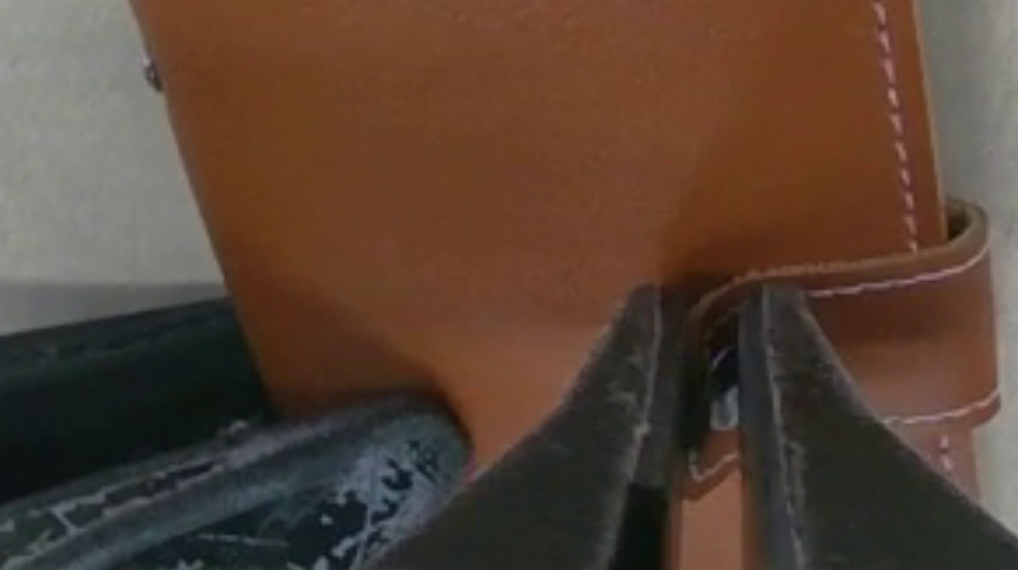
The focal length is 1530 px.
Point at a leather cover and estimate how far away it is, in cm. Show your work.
Location: (540, 75)
Endpoints: (201, 207), (931, 158)
Apparent span = sqrt((931 - 201)^2 + (207 - 158)^2) = 732 px
Physical span: about 7.5 cm
Distance from the camera = focal length * physical span / apparent span = 1530 * 7.5 / 732 = 15.7 cm
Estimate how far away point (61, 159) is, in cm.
18.6
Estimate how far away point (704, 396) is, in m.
0.14
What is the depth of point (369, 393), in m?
0.17
